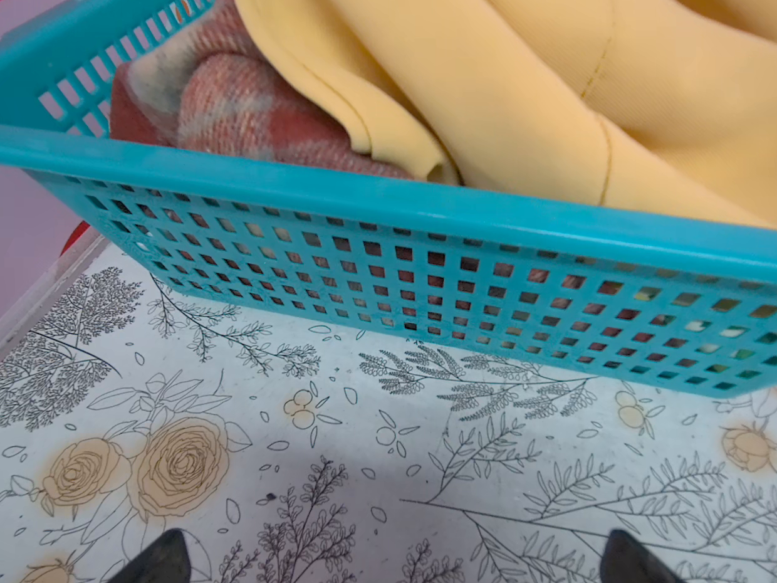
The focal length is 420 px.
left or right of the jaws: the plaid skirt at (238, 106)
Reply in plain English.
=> Should be left.
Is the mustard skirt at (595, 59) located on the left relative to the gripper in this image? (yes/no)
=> no
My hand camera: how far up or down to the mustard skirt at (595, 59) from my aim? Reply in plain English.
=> Shift 0.093 m up to line up.
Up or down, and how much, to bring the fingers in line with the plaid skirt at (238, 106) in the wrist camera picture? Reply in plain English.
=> It's 0.082 m up.
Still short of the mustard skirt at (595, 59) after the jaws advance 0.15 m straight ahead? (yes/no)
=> no
